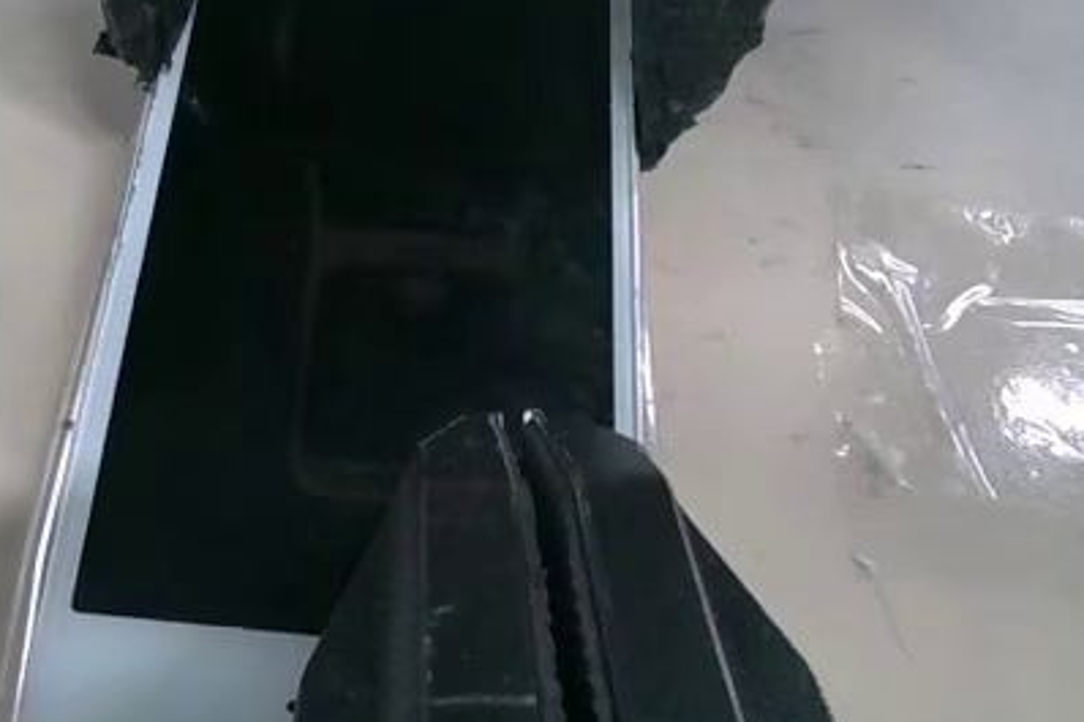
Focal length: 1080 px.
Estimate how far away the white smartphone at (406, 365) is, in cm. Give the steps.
Actual span ≈ 5.6 cm
Endpoints: (104, 292), (647, 423)
Apparent span = √((647 - 104)² + (423 - 292)²) = 559 px
Depth = focal length · actual span / apparent span = 1080 · 5.6 / 559 = 10.8 cm
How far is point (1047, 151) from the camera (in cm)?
14.4
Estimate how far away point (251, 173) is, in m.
0.115
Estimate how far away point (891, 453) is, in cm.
11.6
